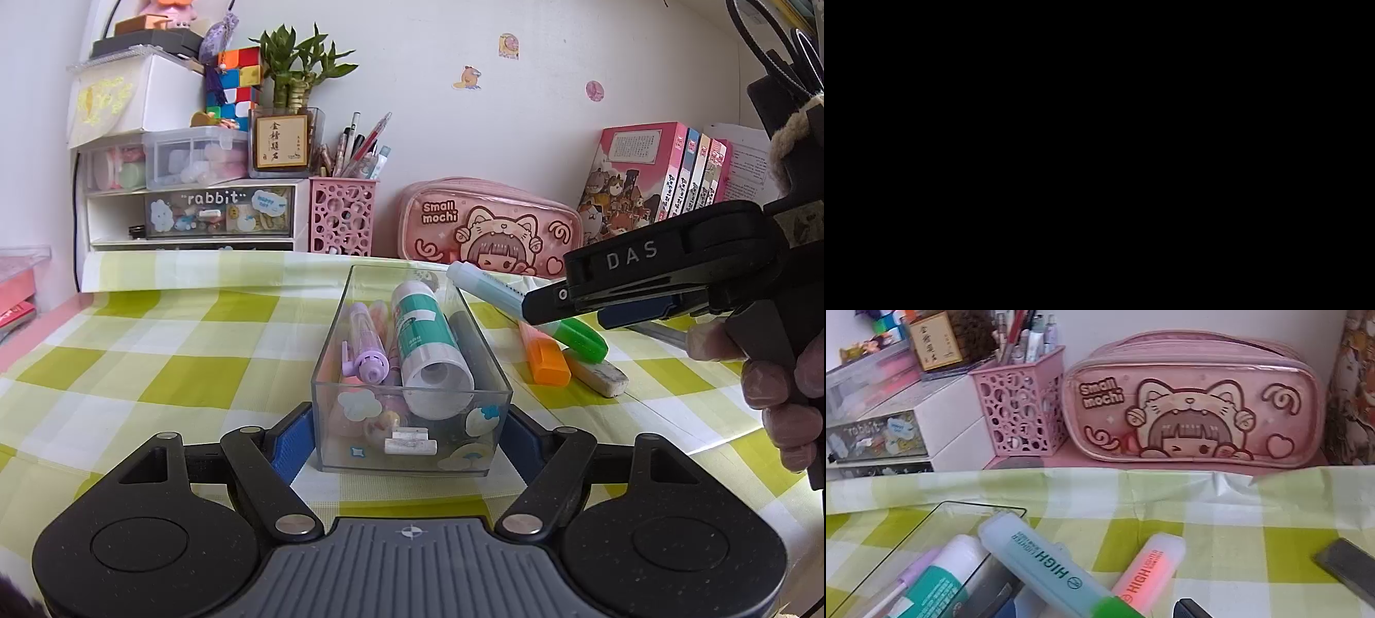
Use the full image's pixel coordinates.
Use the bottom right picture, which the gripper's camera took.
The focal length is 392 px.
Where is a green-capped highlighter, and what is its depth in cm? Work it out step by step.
Position in the image: (1075, 596)
Edges: (1061, 611), (1090, 575)
Size in the image = sqrt((1090 - 1061)**2 + (611 - 575)**2) = 46 px
Actual size ~ 2.2 cm
Depth = focal length * actual size / size in the image = 392 * 2.2 / 46 = 18.7 cm
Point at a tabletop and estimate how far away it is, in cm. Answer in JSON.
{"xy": [1274, 570], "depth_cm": 22.0}
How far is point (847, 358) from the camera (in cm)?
31.0
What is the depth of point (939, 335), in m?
0.34
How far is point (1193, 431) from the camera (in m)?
0.31
